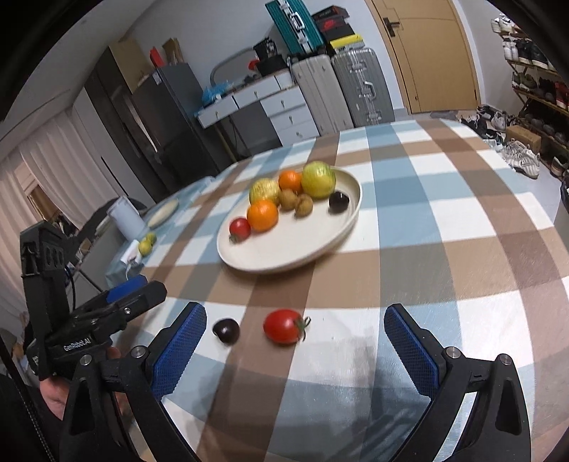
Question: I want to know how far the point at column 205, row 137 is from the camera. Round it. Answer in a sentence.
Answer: The camera sees the point at column 205, row 137 at a depth of 86 in.

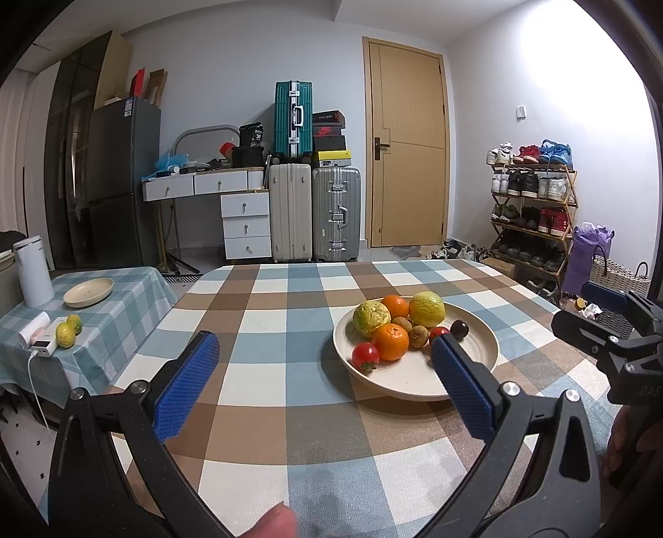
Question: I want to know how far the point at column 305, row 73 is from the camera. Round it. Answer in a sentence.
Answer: The camera sees the point at column 305, row 73 at a depth of 92 in.

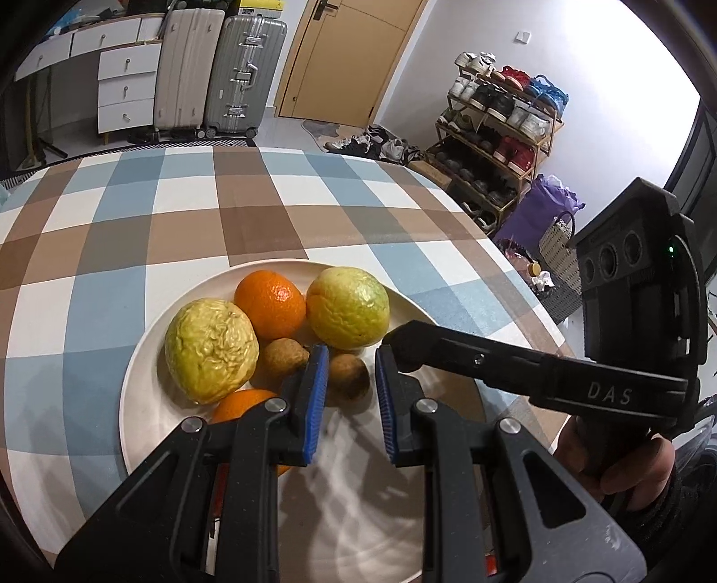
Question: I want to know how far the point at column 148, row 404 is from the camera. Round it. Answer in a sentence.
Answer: The camera sees the point at column 148, row 404 at a depth of 4 in.

